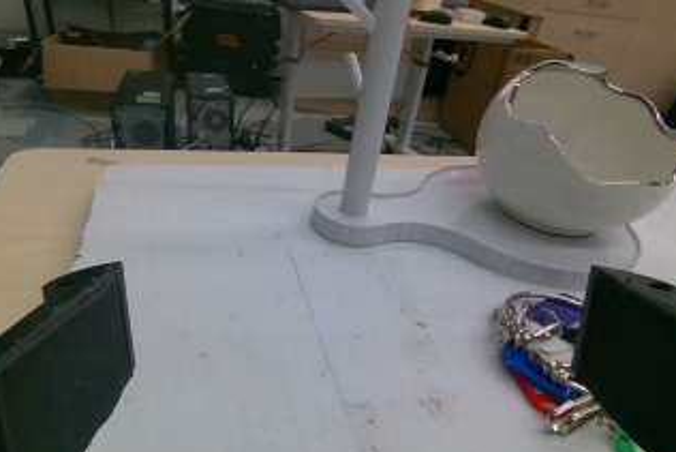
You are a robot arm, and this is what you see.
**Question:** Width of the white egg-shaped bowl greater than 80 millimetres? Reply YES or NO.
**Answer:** YES

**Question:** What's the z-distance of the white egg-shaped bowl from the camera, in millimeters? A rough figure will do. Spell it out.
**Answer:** three hundred sixty-four millimetres

